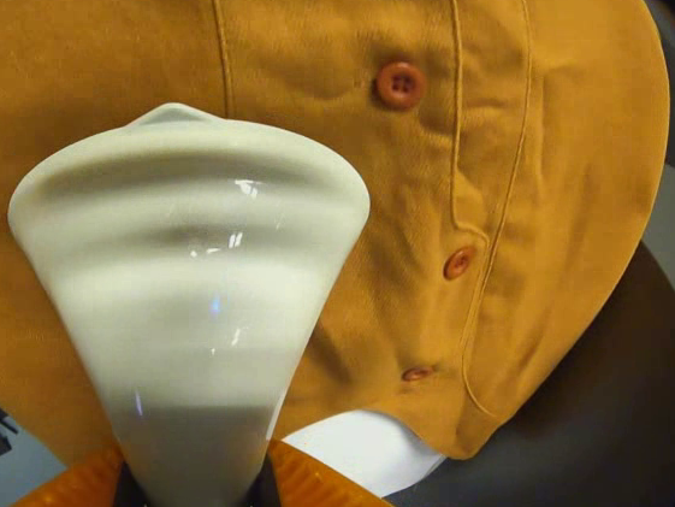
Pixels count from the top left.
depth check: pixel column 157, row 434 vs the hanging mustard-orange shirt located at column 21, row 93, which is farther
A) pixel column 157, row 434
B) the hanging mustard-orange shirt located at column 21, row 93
A) pixel column 157, row 434
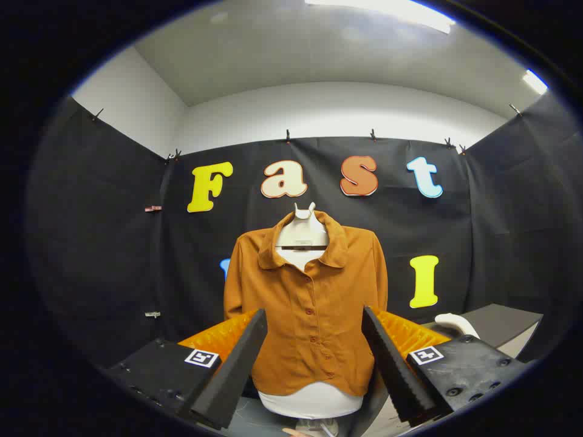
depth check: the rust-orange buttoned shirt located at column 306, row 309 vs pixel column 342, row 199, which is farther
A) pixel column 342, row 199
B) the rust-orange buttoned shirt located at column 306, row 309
A) pixel column 342, row 199
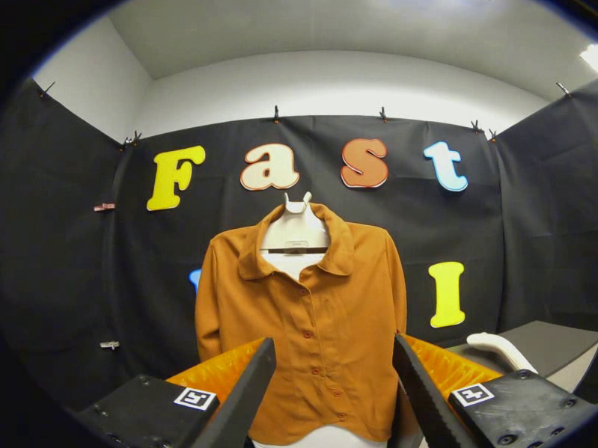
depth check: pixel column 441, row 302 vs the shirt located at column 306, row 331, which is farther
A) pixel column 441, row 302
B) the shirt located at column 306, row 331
A) pixel column 441, row 302
